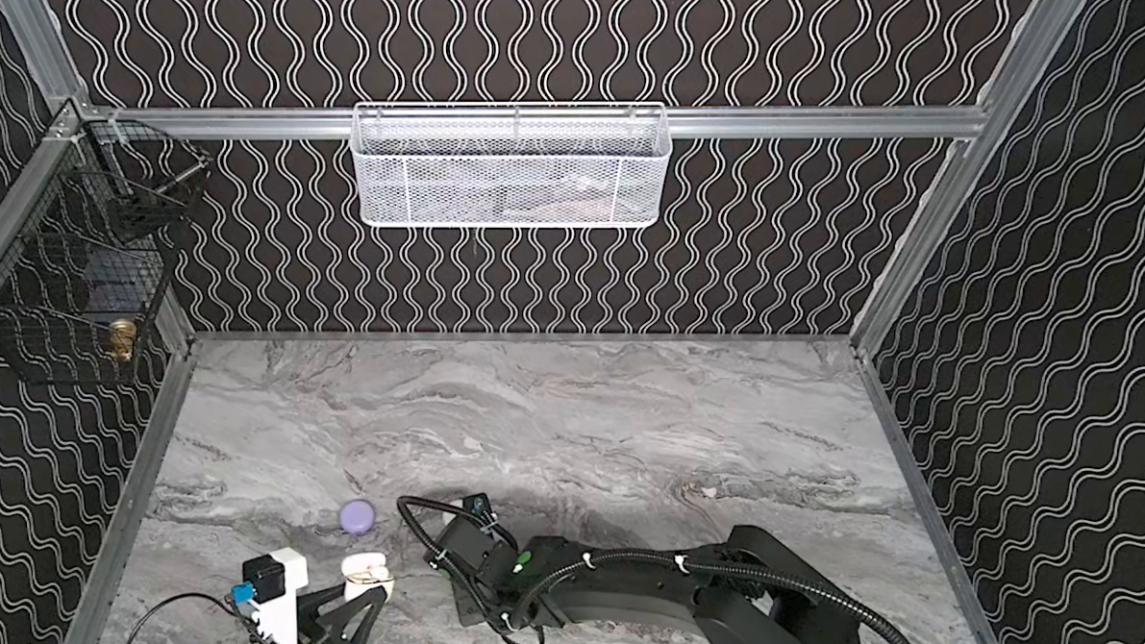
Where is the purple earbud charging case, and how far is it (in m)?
(358, 517), 1.004 m
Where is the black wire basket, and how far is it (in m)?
(72, 284), 0.958 m
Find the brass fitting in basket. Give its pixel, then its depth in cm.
(120, 330), 83.2 cm
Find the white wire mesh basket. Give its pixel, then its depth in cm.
(429, 166), 103.8 cm
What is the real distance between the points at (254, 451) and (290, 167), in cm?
42.2
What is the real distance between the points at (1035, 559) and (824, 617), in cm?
53.0
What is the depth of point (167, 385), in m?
1.231
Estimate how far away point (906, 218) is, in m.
1.071
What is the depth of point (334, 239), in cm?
112.9
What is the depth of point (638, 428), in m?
1.119
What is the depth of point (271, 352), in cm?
121.5
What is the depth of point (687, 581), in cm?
56.1
